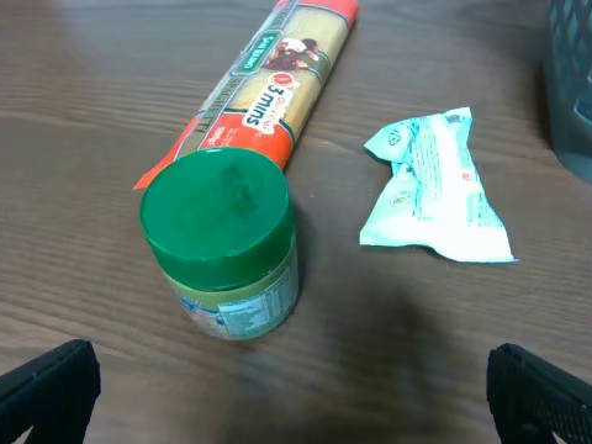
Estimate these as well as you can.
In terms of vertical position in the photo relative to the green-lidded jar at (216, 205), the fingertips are further down.
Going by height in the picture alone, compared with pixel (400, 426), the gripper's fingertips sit higher.
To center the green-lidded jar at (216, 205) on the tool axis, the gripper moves 3.1 cm left and 0.3 cm up.
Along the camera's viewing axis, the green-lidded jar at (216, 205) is 17.1 cm out.
